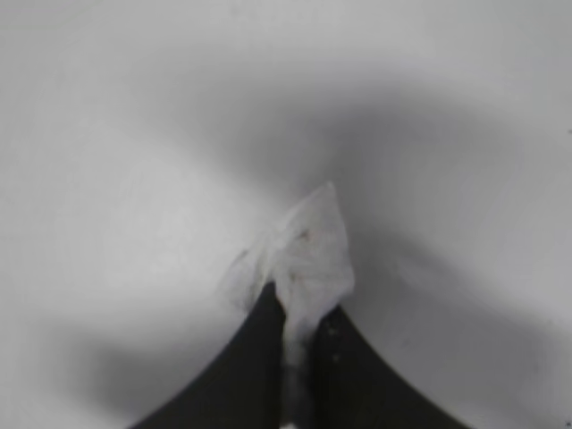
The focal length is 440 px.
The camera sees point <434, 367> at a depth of 12.6 cm.
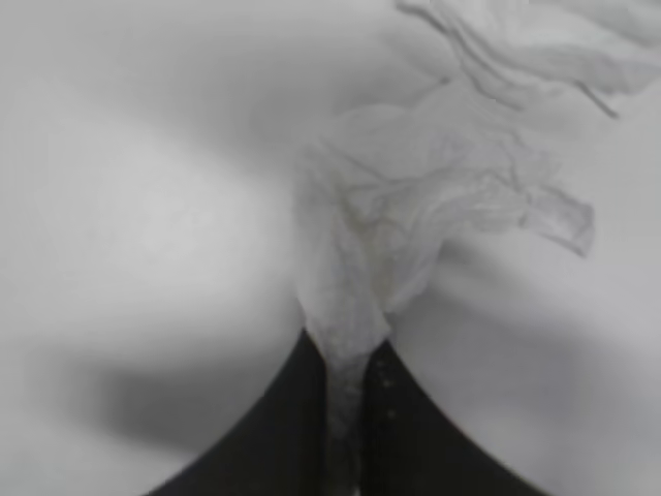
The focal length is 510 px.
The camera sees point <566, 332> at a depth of 14.3 cm.
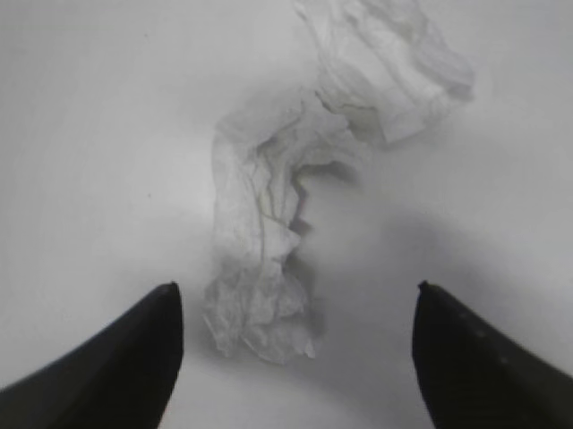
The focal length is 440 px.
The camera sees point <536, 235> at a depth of 16.9 cm.
